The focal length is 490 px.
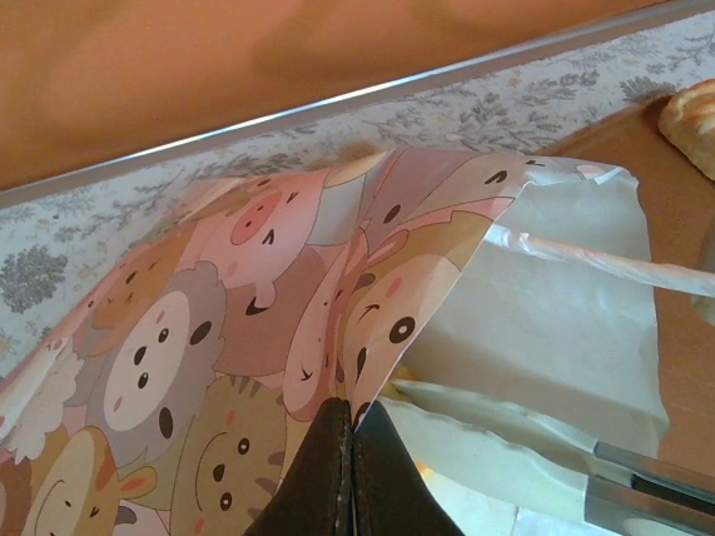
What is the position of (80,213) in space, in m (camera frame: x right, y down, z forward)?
(-0.248, -0.049, 0.426)

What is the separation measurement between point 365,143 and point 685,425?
33.6cm

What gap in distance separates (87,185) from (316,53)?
254 mm

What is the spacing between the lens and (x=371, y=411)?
0.085m

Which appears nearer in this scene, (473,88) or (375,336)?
(375,336)

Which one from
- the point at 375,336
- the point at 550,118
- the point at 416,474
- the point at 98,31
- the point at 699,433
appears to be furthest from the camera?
the point at 550,118

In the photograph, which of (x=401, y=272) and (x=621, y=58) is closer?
(x=401, y=272)

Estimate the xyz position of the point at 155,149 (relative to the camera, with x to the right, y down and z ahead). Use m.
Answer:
(-0.201, -0.118, 0.476)

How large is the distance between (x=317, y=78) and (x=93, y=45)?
21.0 cm

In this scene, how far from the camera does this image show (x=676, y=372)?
13.66 inches

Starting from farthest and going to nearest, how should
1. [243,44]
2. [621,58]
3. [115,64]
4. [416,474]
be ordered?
[621,58] > [243,44] > [115,64] > [416,474]

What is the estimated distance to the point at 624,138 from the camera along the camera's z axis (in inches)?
18.14

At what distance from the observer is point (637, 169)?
0.442m

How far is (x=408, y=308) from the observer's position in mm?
100

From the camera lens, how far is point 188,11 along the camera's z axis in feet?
1.309

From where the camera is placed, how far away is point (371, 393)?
0.088m

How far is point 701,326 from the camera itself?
0.364m

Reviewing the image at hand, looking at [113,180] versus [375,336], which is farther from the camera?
[113,180]

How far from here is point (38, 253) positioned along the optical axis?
404mm

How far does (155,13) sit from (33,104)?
5.38 inches

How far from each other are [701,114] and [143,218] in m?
0.496

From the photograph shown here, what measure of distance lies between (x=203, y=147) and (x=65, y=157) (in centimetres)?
13.6

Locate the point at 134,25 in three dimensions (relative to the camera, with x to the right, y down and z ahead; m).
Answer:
(-0.185, -0.201, 0.390)
